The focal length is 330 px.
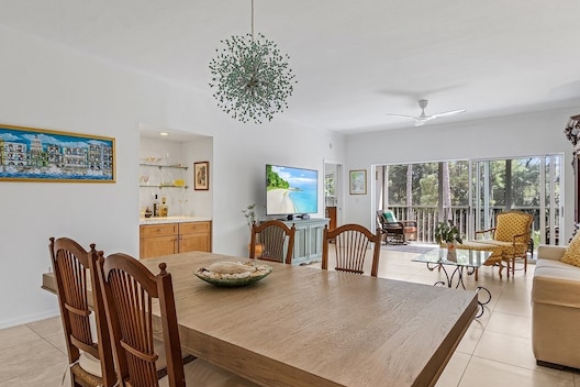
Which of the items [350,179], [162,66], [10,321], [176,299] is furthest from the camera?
[350,179]

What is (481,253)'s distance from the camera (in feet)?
13.1

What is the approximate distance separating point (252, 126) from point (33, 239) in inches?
129

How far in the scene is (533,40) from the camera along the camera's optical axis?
3141mm

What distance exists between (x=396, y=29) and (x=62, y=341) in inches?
154

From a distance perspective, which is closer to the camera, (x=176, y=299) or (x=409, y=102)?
(x=176, y=299)

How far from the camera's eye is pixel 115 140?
3.89 m

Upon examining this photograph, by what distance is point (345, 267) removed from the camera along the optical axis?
7.60ft

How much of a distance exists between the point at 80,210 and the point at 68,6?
1.90m

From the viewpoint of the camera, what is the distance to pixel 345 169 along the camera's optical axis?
324 inches

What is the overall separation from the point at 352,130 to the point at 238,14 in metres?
5.05

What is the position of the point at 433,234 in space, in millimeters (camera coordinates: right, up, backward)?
(3671, -1056, -8312)

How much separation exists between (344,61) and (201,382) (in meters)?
3.42

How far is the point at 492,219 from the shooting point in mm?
6574

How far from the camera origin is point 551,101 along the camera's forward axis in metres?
5.08

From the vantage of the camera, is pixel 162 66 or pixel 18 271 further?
pixel 162 66

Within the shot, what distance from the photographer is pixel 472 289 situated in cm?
402

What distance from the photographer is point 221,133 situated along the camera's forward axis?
5.07 meters

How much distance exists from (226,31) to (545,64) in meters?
3.51

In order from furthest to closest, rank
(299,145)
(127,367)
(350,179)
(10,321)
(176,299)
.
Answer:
1. (350,179)
2. (299,145)
3. (10,321)
4. (176,299)
5. (127,367)

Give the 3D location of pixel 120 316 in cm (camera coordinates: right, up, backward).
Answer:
(-54, -40, -109)

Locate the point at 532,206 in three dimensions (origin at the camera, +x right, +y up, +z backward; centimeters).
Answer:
(465, -24, -616)
